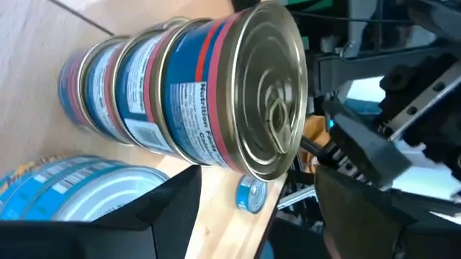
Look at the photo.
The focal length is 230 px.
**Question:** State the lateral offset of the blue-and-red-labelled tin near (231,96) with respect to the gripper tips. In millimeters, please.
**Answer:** Compared with the fingertips, the blue-and-red-labelled tin near (231,96) sits off to the side by 10 millimeters left.

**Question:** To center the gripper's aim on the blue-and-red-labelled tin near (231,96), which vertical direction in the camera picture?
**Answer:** Seen from the hand camera, aiming at the blue-and-red-labelled tin near (231,96) calls for a shift up.

